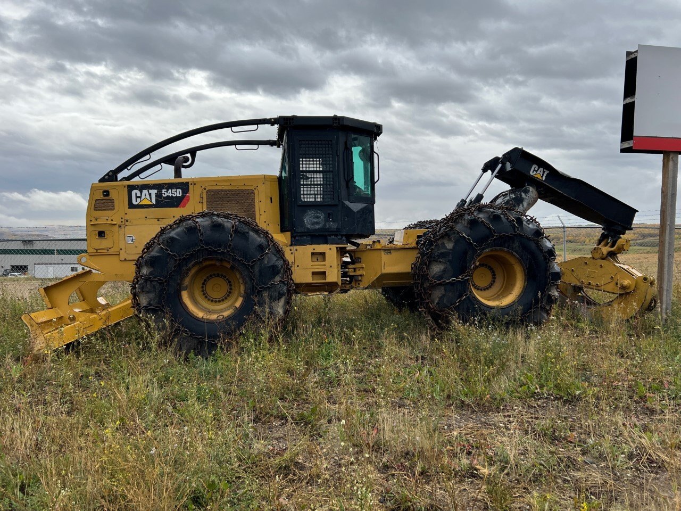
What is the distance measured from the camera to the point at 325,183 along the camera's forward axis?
6438 millimetres

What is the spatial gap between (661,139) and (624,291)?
2189mm

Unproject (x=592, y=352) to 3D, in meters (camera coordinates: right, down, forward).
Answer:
(2.74, 1.05, 5.53)

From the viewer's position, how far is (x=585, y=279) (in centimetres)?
731

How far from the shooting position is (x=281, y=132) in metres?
6.61

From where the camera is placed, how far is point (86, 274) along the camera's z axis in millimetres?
6512

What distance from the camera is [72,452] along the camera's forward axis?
10.8 ft

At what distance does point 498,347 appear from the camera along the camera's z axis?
5.34 meters

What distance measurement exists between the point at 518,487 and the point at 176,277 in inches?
160

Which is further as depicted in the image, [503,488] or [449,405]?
[449,405]

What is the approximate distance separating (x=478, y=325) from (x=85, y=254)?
500cm

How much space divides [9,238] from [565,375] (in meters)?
20.5

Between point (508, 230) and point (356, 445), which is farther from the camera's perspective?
point (508, 230)

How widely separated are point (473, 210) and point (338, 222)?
1.69 metres

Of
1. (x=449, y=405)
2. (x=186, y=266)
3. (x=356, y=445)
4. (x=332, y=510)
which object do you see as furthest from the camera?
(x=186, y=266)

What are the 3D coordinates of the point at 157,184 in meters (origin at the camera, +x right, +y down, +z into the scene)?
(-2.39, -0.93, 6.66)

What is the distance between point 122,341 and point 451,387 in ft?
12.8

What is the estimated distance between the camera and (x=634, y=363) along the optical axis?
5184 millimetres

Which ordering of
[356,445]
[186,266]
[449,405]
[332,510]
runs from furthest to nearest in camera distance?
[186,266], [449,405], [356,445], [332,510]

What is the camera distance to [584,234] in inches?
1891

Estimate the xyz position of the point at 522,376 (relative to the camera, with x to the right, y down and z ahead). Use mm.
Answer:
(1695, 1129, 4762)

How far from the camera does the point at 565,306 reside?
745cm

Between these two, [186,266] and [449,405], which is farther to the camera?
[186,266]
